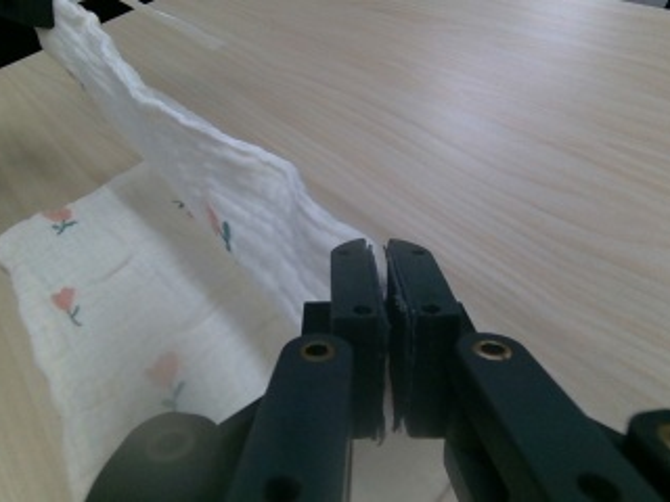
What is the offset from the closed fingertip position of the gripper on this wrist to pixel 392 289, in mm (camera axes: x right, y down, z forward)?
(2, 1, -24)

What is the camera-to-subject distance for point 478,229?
236 mm

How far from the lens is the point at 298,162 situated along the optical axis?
293 mm

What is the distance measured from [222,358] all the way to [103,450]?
0.060m

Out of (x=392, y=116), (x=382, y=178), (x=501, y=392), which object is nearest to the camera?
(x=501, y=392)

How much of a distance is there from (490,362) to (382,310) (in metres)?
0.020

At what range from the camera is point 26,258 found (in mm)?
272

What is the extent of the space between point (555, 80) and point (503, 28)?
87 millimetres

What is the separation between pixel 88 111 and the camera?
380 mm

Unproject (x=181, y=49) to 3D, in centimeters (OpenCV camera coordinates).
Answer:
(-14.7, -19.3, 43.3)

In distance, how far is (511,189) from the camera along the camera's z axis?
0.251 metres

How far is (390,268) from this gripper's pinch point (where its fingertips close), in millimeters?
18

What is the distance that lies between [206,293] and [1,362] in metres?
0.106

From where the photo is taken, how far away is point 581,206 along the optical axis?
23.6 centimetres

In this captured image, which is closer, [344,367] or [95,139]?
[344,367]

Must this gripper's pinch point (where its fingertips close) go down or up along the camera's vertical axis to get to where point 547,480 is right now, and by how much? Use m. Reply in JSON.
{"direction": "down", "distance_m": 0.017}

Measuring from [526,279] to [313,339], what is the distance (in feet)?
0.555

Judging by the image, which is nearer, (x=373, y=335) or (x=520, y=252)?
(x=373, y=335)

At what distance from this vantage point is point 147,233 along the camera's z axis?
0.885 ft

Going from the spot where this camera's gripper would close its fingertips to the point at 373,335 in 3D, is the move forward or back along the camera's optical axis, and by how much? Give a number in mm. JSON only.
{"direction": "back", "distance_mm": 37}

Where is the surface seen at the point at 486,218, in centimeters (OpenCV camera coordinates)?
(8.0, -1.7, 23.9)

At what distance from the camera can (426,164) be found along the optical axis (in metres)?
0.275

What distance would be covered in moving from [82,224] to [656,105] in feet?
1.196

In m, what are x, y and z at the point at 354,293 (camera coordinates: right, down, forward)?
(0.004, 0.008, 0.082)

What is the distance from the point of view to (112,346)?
22.0cm

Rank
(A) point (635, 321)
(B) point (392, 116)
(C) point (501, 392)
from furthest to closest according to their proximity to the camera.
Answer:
(B) point (392, 116) → (A) point (635, 321) → (C) point (501, 392)

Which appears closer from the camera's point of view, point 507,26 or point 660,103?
point 660,103
